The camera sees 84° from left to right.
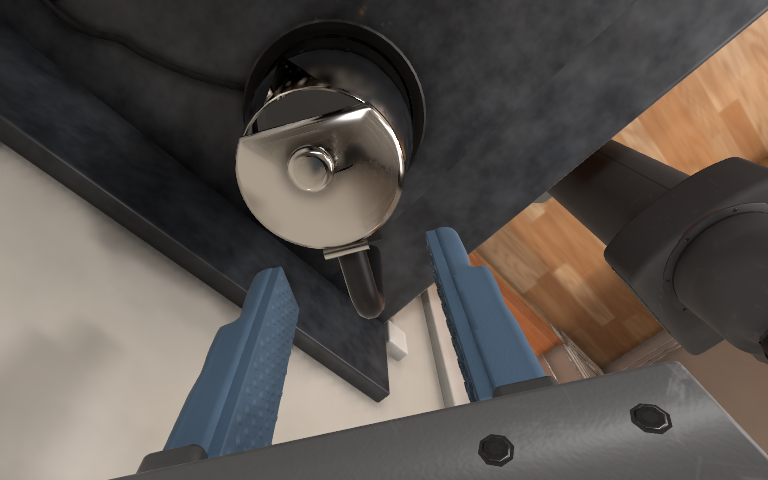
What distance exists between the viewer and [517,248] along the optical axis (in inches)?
59.74

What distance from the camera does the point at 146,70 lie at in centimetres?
36.7

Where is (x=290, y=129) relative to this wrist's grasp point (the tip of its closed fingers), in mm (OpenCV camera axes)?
(-41, -70, 72)

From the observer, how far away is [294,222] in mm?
247

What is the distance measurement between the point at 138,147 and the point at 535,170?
14.51 inches

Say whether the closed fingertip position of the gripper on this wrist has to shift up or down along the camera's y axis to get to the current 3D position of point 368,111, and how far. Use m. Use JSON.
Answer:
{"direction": "up", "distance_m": 0.079}

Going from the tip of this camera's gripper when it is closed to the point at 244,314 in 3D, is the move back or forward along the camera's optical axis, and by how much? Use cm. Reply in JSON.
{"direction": "back", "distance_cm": 2.6}

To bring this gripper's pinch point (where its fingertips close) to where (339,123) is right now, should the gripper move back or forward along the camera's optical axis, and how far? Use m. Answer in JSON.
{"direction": "forward", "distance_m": 0.070}

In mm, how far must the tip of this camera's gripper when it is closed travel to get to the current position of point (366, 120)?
102

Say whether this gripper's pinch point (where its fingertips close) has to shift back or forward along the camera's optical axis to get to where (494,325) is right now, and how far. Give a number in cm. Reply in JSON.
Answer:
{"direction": "back", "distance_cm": 5.7}

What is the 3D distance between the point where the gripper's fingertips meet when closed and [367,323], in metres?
0.329

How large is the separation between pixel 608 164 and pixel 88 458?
2.722 ft

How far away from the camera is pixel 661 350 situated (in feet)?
5.479

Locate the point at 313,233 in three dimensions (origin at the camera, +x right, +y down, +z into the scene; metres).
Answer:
(-0.041, -0.004, 0.251)

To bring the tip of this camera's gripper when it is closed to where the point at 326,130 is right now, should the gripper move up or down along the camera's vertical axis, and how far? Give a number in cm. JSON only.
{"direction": "up", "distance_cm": 6.9}

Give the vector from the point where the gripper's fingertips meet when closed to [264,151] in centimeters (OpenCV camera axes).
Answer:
(-5.5, -5.9, 7.4)

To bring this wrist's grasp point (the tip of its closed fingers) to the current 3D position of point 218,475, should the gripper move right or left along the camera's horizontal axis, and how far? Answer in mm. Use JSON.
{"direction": "left", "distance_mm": 16}

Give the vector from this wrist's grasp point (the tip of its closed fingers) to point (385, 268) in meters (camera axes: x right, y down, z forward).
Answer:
(0.010, 0.020, 0.313)

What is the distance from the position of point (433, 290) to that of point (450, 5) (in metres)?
0.497

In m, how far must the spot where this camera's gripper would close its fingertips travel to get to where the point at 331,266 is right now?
0.314
